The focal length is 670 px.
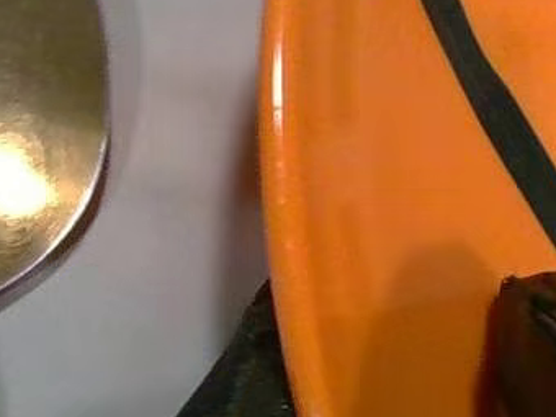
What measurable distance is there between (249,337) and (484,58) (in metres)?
0.08

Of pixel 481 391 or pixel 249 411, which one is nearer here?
pixel 249 411

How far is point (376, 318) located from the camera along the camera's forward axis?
0.246 feet

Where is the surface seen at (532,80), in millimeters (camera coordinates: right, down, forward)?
(54, -27, 139)

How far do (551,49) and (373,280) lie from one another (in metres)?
0.10

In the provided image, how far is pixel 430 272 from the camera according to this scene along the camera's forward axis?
0.09 meters

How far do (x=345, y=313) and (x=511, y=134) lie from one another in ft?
0.24

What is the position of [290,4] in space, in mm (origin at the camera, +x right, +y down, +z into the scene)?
(1, -22, 72)

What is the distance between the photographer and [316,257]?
68mm

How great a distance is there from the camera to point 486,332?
0.10m

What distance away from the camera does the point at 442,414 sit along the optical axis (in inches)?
3.19

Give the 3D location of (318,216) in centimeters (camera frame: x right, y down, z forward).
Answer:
(0.4, 0.1, 6.9)

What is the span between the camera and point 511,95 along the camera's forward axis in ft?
0.43

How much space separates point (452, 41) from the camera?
125mm

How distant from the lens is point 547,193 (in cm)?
12.8

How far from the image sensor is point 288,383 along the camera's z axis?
2.57 inches

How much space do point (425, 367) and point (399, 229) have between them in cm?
1.8

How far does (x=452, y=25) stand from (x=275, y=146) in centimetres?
7.3
